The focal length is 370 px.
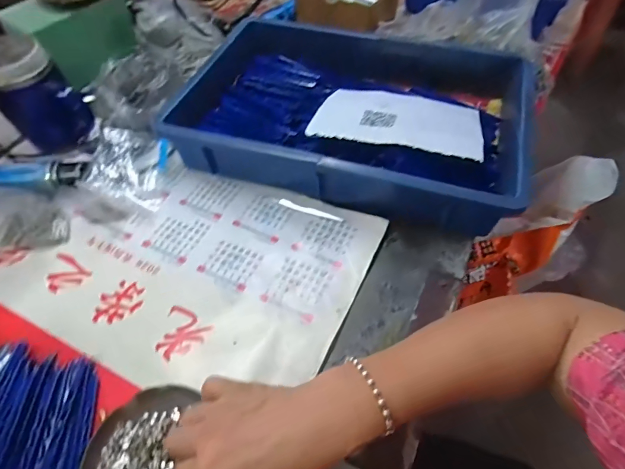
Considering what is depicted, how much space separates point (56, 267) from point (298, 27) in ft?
1.523

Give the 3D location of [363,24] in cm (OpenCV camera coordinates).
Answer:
(8.8, -35.9, 64.7)

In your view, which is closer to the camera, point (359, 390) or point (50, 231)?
point (359, 390)

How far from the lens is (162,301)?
1.300 feet

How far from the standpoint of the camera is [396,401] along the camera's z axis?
0.247m

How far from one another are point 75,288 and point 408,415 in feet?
1.204

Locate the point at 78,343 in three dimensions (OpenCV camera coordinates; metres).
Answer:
(-0.232, 0.108, 0.369)

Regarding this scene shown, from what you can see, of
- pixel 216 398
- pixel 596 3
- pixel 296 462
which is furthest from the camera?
pixel 596 3

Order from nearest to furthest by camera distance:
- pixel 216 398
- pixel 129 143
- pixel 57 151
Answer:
1. pixel 216 398
2. pixel 129 143
3. pixel 57 151

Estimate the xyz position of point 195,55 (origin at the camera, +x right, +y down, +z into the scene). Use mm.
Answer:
(-191, -292, 617)

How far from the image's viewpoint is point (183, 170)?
51.8 centimetres

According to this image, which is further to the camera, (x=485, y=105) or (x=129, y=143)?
(x=485, y=105)

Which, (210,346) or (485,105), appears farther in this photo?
(485,105)

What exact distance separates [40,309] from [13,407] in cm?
10.7

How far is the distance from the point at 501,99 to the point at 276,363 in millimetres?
495

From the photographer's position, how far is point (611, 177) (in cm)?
62.5

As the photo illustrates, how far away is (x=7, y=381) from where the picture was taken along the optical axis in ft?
1.094

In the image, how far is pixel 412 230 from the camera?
17.25 inches

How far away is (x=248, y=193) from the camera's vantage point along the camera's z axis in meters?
0.486

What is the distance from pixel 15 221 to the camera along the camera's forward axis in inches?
17.65

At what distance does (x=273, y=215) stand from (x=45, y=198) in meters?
0.270

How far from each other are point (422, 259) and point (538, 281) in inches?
18.43

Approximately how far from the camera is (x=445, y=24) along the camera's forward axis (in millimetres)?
557
